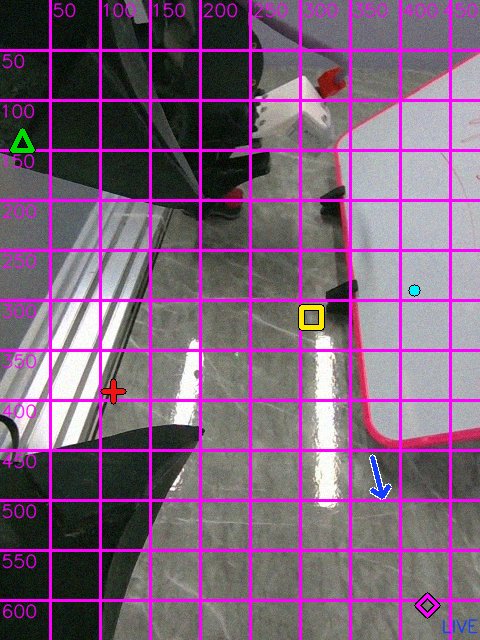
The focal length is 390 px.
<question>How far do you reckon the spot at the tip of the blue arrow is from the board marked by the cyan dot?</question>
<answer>0.161 metres</answer>
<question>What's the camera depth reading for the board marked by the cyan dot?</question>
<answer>0.318 metres</answer>
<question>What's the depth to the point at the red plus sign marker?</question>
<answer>0.339 metres</answer>
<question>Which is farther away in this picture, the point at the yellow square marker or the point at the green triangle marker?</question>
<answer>The point at the yellow square marker</answer>
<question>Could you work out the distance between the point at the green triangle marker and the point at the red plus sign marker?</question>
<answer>0.268 metres</answer>
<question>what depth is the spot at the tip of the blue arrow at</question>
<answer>0.282 metres</answer>
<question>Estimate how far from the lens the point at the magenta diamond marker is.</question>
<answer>0.243 metres</answer>
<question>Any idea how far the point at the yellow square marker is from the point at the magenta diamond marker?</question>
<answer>0.235 metres</answer>
